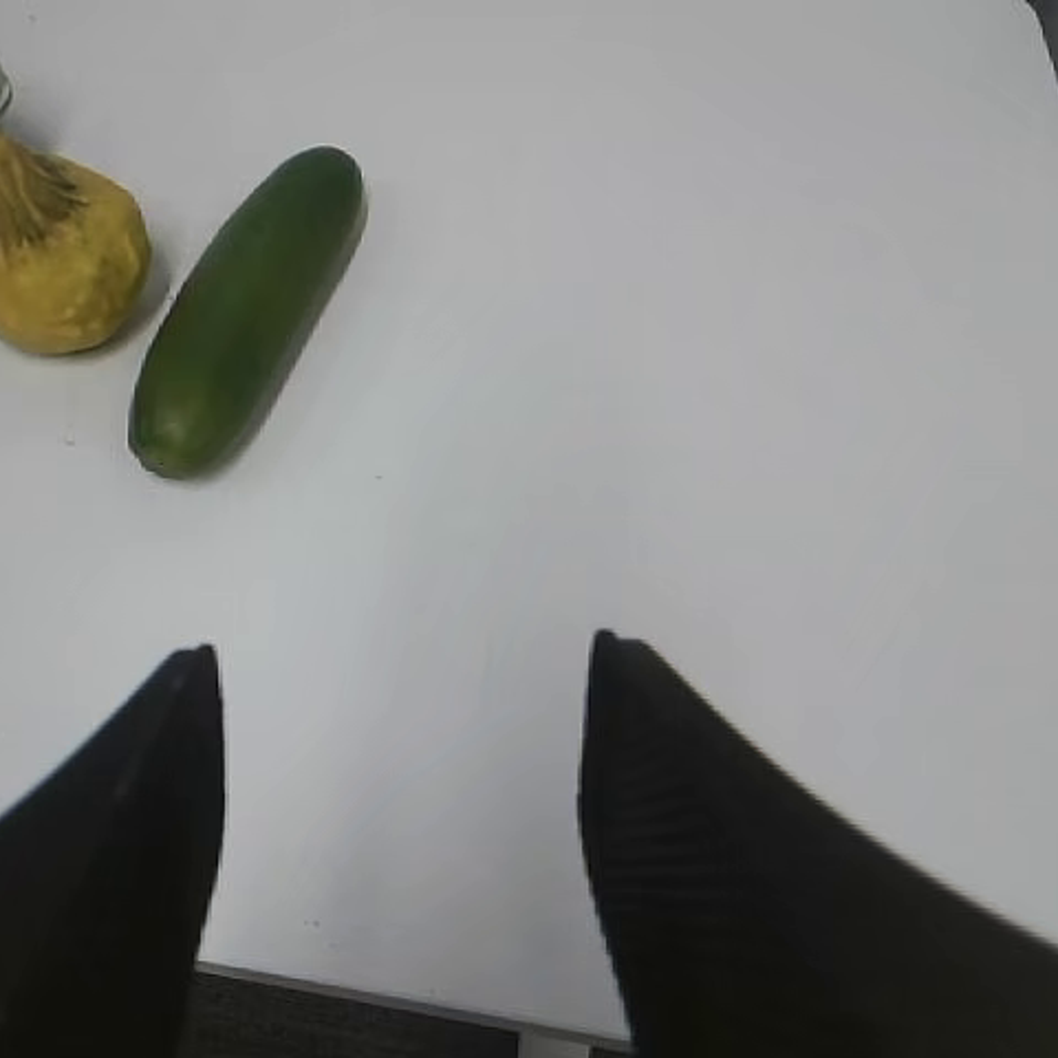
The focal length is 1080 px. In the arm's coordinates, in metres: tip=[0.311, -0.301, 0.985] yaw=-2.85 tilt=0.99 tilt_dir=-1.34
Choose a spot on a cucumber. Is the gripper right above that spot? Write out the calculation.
Cucumber: pixel (245, 303)
Going straight down, the gripper lands at: (319, 1004)
Offset right in the image ~ -0.036 m
Offset up in the image ~ 0.233 m
Image right, in the arm's axes = (cos(yaw), sin(yaw)) = (cos(-2.85), sin(-2.85)) = (-0.958, -0.287)
Image up, in the arm's axes = (-sin(yaw), cos(yaw)) = (0.287, -0.958)
Move = offset right * image right + offset up * image up = -0.036 * (-0.958, -0.287) + 0.233 * (0.287, -0.958) = (0.101, -0.213) m
New position = tip + move = (0.311, -0.301) + (0.101, -0.213) = (0.412, -0.514) m
Distance to move = sqrt(0.101**2 + (-0.213)**2) = 0.236 m
Lined up (within 0.02 m)? 0.236 >= 0.02, so no
